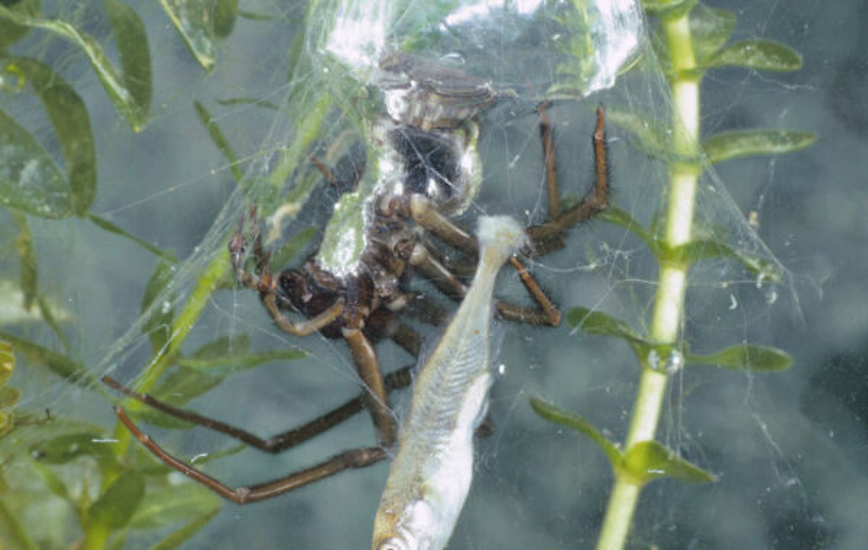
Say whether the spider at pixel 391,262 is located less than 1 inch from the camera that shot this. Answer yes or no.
No
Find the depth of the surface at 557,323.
Depth: 2 inches.
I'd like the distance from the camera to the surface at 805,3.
It's about 2 inches away.
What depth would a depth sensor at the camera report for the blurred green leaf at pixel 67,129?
Looks like 2 inches.
